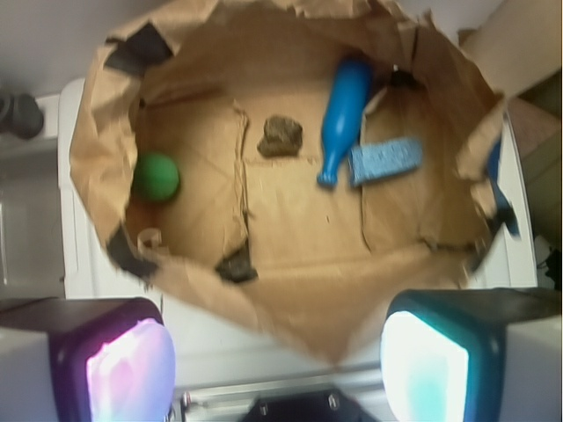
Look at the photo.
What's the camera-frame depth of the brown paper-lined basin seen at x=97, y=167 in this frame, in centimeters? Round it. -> About 16cm
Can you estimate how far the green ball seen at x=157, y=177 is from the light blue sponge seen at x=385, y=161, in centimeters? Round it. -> About 19cm
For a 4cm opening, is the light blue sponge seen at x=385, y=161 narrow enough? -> Yes
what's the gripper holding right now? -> nothing
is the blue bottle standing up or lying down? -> lying down
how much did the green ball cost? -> can't tell from the photo
